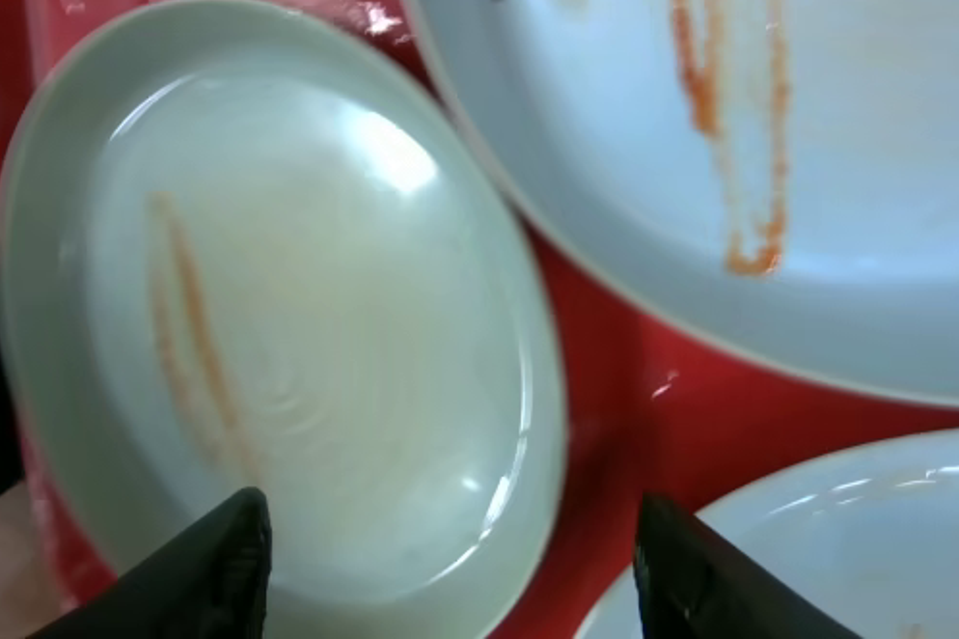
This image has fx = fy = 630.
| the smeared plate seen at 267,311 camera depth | 18.3 cm. |
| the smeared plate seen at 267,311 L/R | Left. |
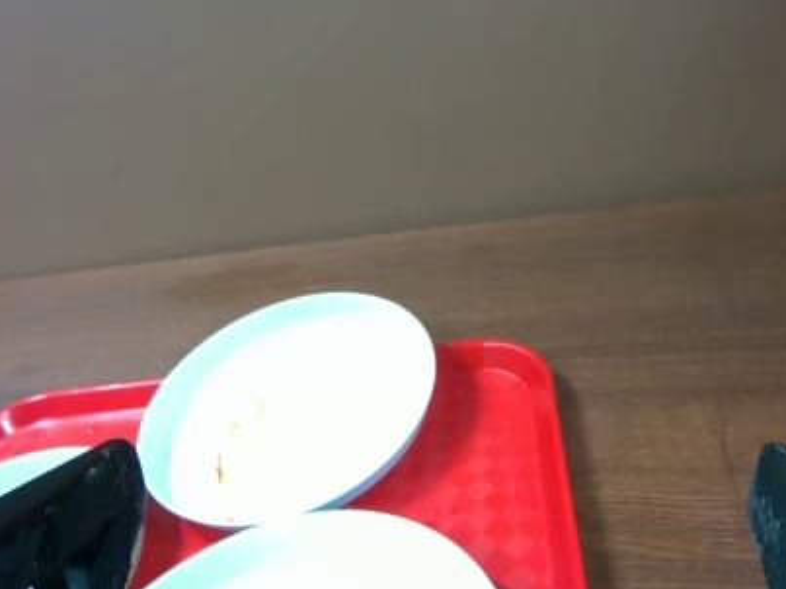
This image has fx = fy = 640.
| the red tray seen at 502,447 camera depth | 34.9 cm. |
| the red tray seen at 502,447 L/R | Right. |
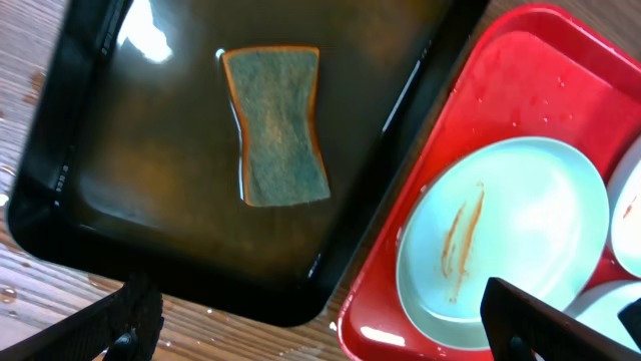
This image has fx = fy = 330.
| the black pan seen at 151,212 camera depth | 21.8 cm. |
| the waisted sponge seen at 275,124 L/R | Left. |
